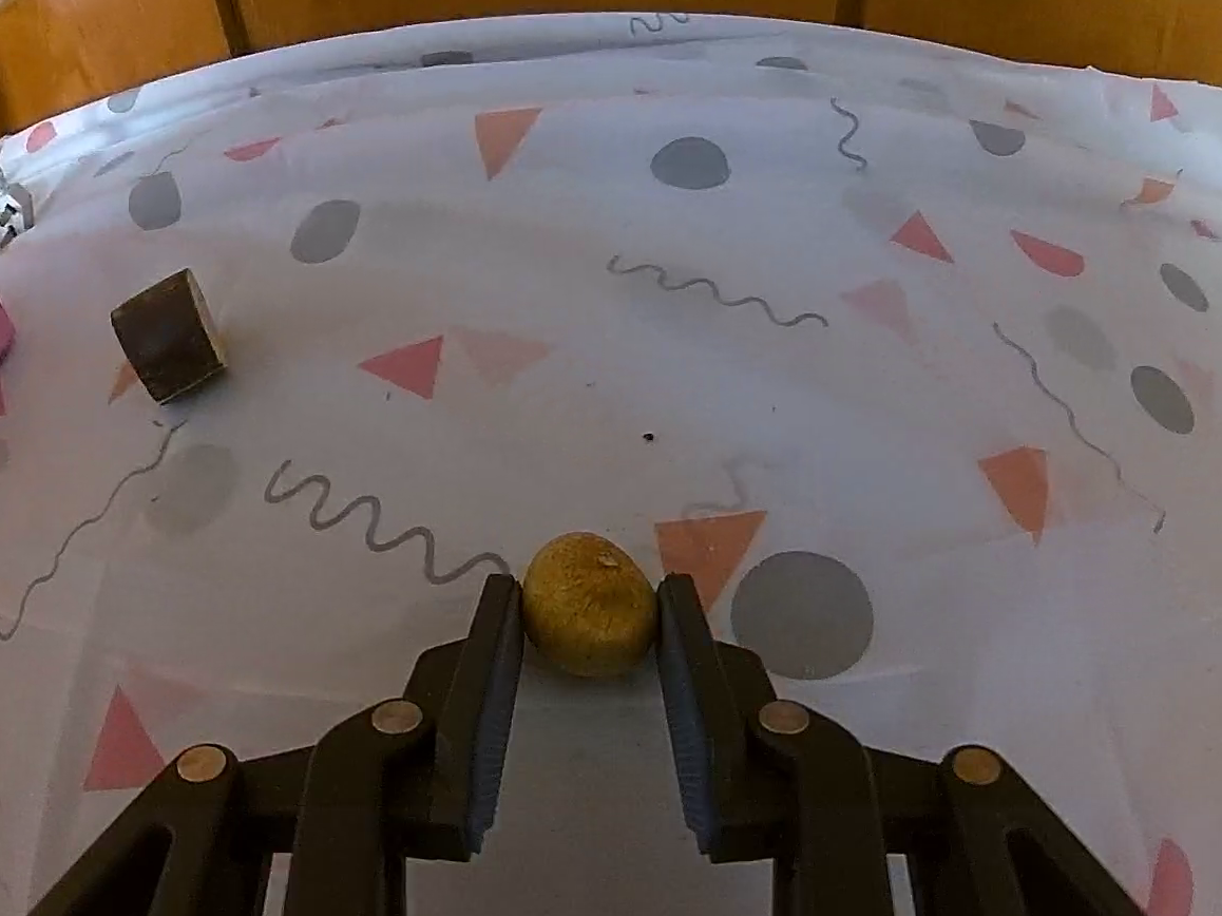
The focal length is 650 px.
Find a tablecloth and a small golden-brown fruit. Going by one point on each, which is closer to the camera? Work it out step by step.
Tablecloth: pixel (708, 339), depth ≈ 17.7 cm
Small golden-brown fruit: pixel (589, 618), depth ≈ 10.7 cm
Compare the depths: 10.7 < 17.7
Closer to the camera: small golden-brown fruit
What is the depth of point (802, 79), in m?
0.28
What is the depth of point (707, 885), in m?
0.09
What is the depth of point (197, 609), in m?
0.12
